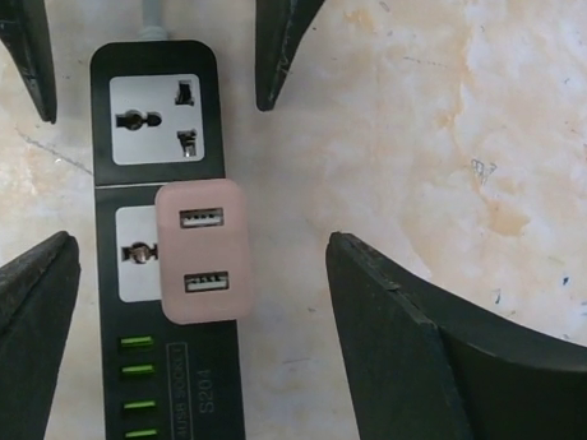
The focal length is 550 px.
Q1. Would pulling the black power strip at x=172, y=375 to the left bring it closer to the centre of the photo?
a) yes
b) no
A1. b

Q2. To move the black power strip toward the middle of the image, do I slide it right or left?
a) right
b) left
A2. a

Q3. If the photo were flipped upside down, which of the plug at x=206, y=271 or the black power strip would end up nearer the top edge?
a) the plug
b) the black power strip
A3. b

